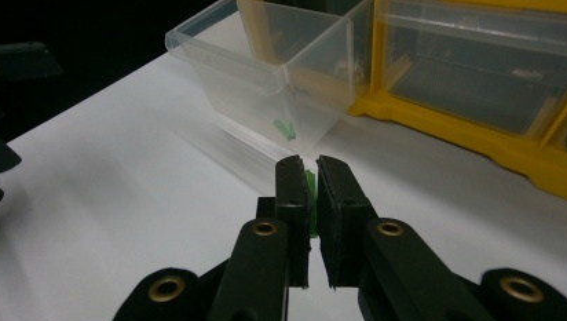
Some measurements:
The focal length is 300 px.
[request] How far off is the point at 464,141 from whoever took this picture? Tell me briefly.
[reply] 0.218m, roughly.
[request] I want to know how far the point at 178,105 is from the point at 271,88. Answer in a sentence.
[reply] It comes to 0.214m.
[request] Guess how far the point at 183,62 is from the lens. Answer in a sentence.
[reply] It's about 0.414m away.
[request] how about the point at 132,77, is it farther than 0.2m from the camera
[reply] yes
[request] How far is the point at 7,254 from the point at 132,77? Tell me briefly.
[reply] 0.254m
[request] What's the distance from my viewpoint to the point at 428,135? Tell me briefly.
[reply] Roughly 0.245m.
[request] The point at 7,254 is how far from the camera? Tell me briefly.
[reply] Around 0.245m.
